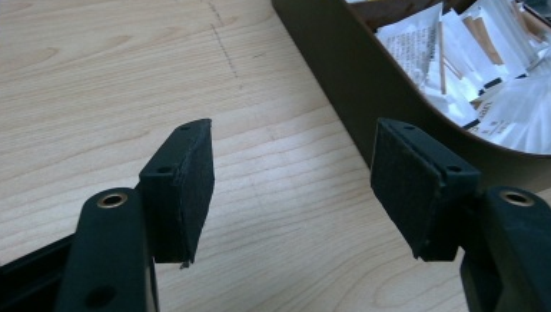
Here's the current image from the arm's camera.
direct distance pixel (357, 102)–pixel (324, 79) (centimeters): 4.1
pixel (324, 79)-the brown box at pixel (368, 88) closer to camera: brown box at pixel (368, 88)
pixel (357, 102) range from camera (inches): 6.9
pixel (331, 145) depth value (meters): 0.189
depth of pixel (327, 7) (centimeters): 18.0
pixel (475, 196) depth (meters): 0.075
